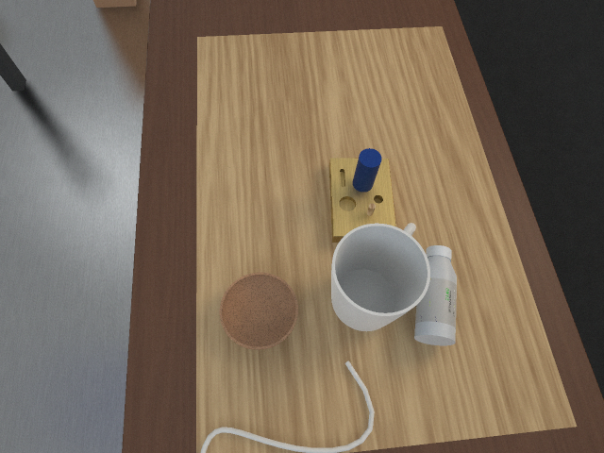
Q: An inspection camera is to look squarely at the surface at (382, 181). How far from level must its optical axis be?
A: approximately 90 degrees
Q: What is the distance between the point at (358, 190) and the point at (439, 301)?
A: approximately 17.6 cm
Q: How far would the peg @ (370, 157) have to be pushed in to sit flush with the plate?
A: approximately 5.8 cm
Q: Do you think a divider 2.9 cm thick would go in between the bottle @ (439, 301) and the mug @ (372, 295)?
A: no
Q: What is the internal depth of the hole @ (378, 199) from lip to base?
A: approximately 0.9 cm
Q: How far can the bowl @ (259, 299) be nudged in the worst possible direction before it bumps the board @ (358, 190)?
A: approximately 8.5 cm
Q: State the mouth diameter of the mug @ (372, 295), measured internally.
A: approximately 9.3 cm
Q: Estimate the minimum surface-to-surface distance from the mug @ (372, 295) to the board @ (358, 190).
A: approximately 1.8 cm
